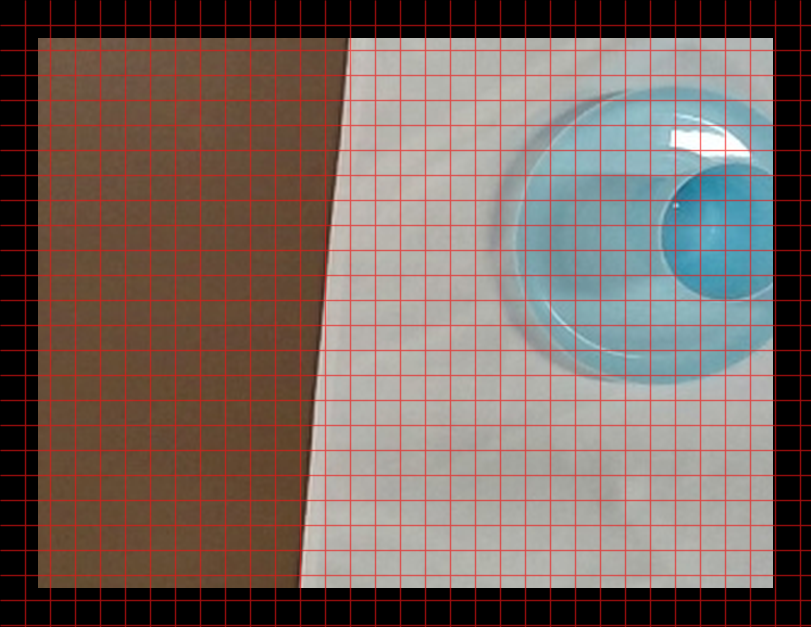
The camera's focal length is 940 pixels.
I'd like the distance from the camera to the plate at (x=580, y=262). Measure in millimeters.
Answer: 613
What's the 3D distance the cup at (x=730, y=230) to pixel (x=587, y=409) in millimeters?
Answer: 142
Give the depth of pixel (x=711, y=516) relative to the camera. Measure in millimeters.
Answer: 653
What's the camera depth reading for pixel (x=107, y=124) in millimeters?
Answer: 578
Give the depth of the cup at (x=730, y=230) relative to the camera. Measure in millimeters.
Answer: 586
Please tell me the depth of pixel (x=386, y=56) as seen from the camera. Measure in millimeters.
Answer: 586
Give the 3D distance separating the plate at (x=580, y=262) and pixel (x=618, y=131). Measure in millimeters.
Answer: 84
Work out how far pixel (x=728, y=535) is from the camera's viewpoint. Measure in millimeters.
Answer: 657
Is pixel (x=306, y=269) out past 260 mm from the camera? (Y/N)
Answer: Y
